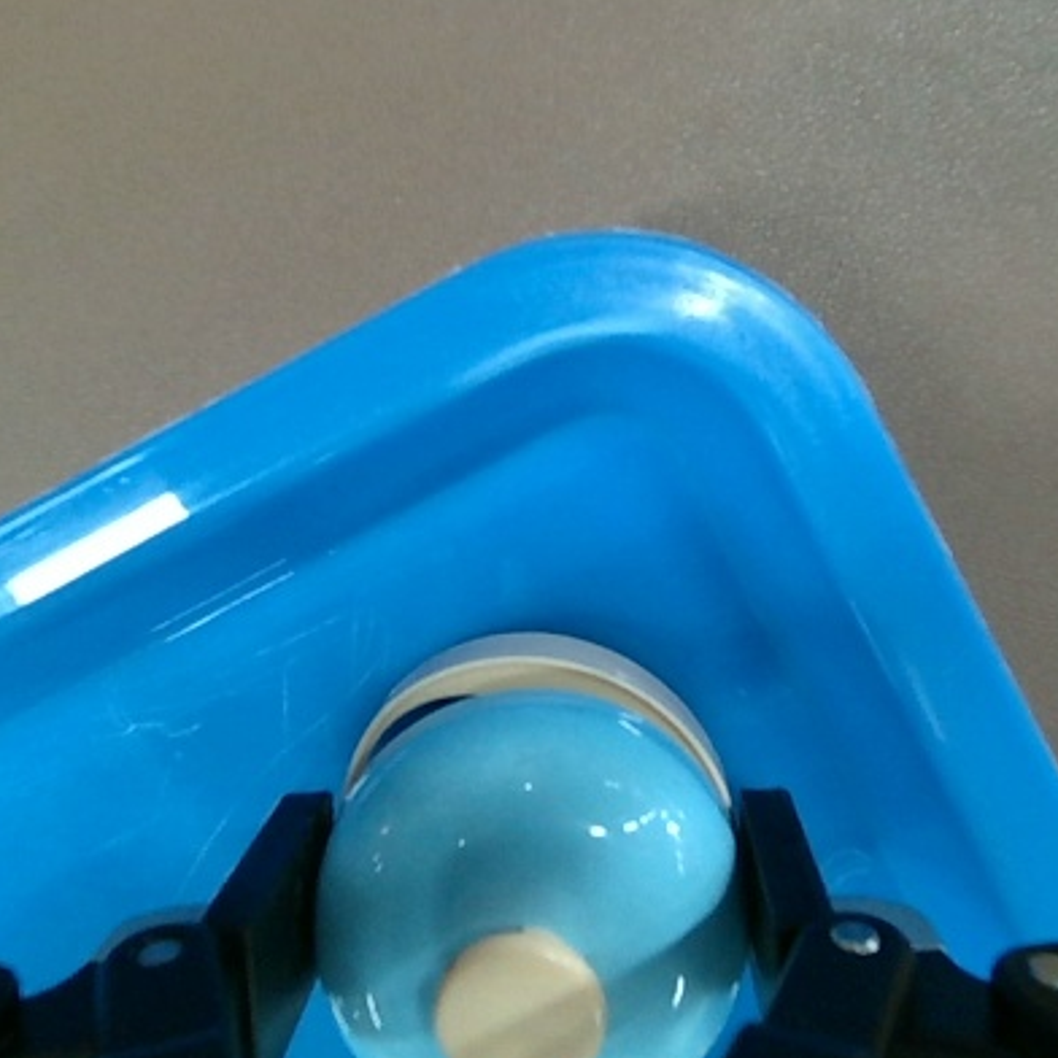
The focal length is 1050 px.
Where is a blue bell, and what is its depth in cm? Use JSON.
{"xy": [533, 881], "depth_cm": 12.1}
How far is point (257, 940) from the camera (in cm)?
12.0
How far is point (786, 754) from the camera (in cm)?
16.5
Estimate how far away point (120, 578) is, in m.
0.137
